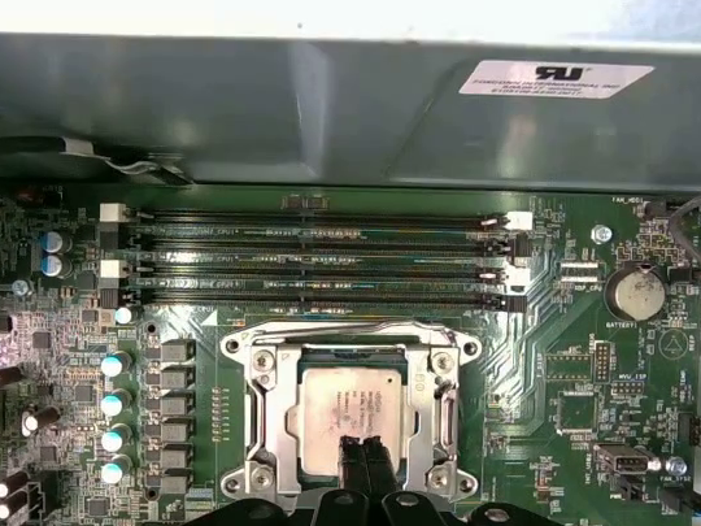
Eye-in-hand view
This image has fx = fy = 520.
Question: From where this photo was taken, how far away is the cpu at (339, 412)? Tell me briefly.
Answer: 7.8 inches, roughly.

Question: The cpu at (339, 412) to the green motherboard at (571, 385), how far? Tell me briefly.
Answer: Around 3.8 inches.

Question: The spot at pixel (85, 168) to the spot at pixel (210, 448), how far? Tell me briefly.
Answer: The distance is about 4.6 inches.

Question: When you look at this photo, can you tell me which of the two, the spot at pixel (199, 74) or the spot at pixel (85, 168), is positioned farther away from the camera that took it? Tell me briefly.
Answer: The spot at pixel (85, 168) is the more distant one.

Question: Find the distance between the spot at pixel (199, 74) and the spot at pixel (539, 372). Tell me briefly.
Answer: The distance is about 6.8 inches.

